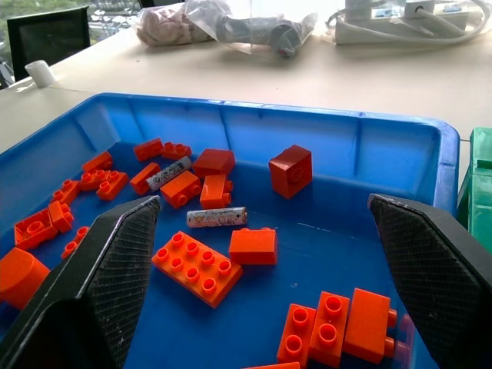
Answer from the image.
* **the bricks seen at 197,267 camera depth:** 19.9 centimeters
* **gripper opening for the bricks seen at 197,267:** 2.9 centimeters
